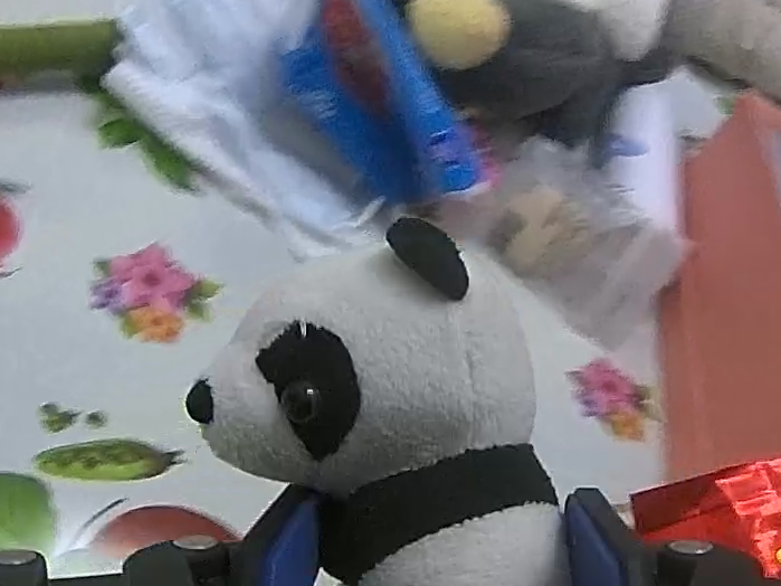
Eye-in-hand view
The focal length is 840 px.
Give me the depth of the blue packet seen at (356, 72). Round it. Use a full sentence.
The distance from the camera to the blue packet seen at (356, 72) is 0.42 meters.

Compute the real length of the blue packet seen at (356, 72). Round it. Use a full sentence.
The true length of the blue packet seen at (356, 72), not its pixel size, is 0.12 meters.

